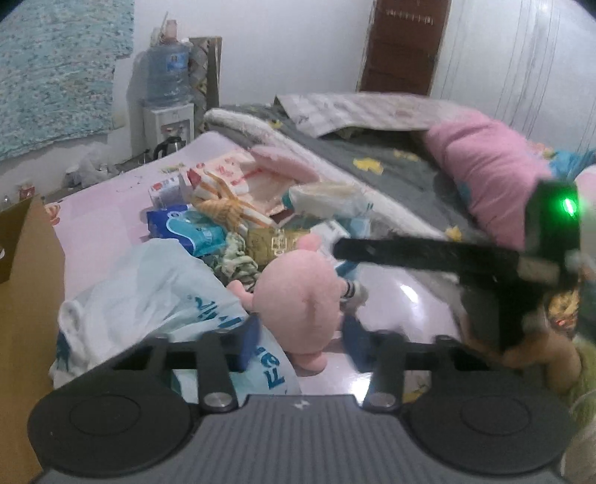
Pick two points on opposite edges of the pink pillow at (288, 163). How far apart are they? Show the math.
Physical span ~ 11.7 cm
Edge pixels: (249, 148), (318, 175)
Span in the image = sqrt((318 - 249)**2 + (175 - 148)**2) = 74 px
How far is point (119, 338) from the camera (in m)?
0.144
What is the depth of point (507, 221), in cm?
39.0
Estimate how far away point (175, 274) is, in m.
0.205
